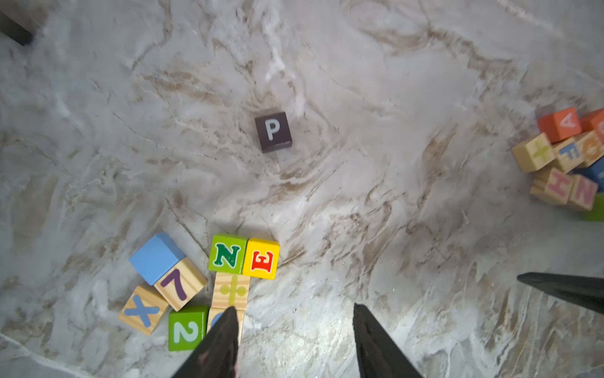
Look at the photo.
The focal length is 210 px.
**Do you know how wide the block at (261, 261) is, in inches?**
1.1 in

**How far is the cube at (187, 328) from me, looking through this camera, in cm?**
17.9 cm

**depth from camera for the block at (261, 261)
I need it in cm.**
18.6 cm

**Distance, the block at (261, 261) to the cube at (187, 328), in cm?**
8.0 cm

